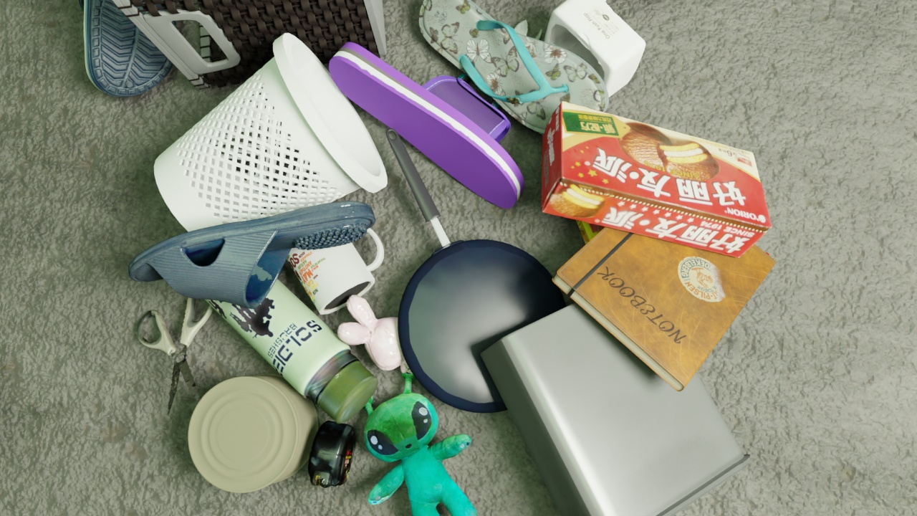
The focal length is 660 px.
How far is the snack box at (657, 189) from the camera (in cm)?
71.3
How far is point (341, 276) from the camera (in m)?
0.74
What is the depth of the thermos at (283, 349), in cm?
75.4
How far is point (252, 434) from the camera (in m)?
0.71
